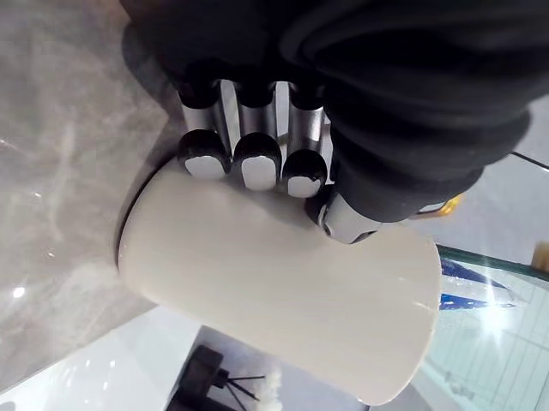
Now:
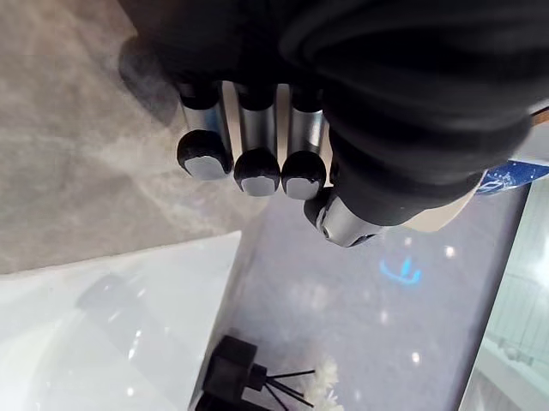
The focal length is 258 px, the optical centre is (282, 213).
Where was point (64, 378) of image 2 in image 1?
[86, 367]
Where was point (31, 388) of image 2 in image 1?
[61, 372]
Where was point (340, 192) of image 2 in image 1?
on the gripper
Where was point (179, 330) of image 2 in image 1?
[172, 338]
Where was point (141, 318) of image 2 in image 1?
[147, 328]
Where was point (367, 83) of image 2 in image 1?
on the gripper
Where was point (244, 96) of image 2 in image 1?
on the gripper
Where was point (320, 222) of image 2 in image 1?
on the gripper
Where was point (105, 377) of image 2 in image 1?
[116, 367]
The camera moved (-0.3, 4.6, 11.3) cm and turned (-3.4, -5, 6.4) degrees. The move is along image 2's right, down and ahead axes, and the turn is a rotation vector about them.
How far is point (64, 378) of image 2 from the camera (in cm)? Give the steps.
Match in image 1: (86, 367)
Lens distortion: small
Corrected for the turn = (86, 367) rotated by (3.4, 5, -6.4) degrees = (141, 357)
Disparity in x = 141 - 64 = 77 px
Pixels from centre = 141 - 282 = -141 px
Depth = (focal length * move right - pixels from centre * move ahead) / disparity = (258 * (-0.3) - (-141) * 11.3) / 77 = (-77.4 - (-1593.3)) / 77 = 1515.9 / 77 = 19.7 cm
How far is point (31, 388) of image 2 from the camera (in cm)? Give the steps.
Match in image 1: (61, 372)
Lens distortion: too large to triangulate
Estimated depth ~ 19.2 cm
